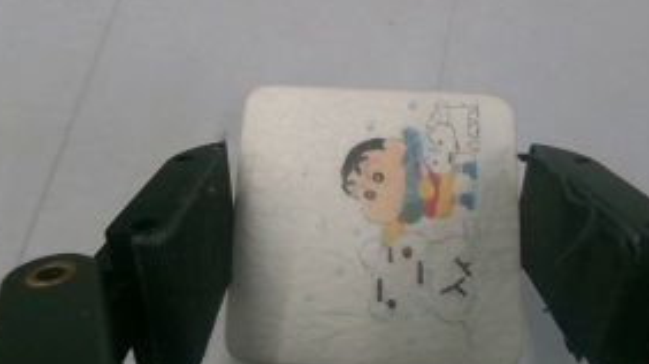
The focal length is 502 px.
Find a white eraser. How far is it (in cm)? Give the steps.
Location: (378, 229)
Opposite edges: (235, 224), (518, 234)
Apparent size = sqrt((518 - 235)^2 + (234 - 224)^2) = 283 px
Physical size ≈ 5.5 cm
Distance = focal length * physical size / apparent size = 502 * 5.5 / 283 = 9.8 cm
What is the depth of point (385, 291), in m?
0.094
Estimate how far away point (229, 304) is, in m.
0.096
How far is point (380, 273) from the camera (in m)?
0.094
